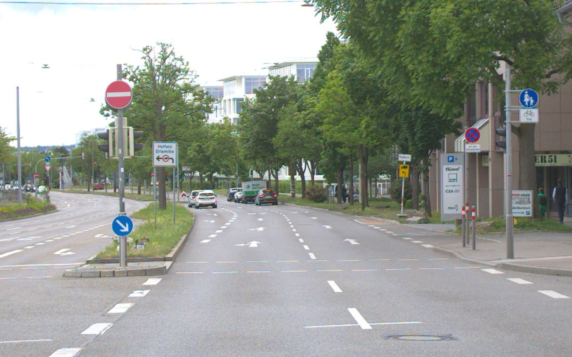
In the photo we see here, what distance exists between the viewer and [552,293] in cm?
2153

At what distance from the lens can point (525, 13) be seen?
153 ft

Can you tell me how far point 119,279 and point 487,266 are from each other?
8.02m

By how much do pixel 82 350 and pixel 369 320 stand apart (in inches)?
173

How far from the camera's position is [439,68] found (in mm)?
45228

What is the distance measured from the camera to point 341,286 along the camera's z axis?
23658 millimetres

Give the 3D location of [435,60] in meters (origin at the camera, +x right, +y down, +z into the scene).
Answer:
(4.77, -3.77, 45.47)

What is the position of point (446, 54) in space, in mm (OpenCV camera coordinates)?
(5162, -3949, 45661)

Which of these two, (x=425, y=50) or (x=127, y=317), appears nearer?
(x=127, y=317)

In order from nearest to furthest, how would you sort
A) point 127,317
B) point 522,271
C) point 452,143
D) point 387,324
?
point 387,324 < point 127,317 < point 522,271 < point 452,143

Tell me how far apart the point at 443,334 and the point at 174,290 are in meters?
8.61

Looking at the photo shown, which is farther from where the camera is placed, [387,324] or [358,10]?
[358,10]

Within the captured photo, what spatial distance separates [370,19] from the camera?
47680mm

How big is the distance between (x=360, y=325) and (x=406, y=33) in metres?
31.4

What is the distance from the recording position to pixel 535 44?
44087 mm

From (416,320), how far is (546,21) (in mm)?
27600

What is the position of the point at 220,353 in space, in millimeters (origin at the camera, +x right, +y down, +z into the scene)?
(-644, 1711, 13905)

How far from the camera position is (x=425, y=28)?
4525 cm

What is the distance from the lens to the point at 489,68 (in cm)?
4397

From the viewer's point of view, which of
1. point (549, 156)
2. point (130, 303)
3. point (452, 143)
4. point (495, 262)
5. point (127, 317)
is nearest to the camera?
point (127, 317)

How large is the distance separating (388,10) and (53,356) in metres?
34.0

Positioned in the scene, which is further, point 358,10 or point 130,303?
point 358,10

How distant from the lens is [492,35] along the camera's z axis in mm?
43585
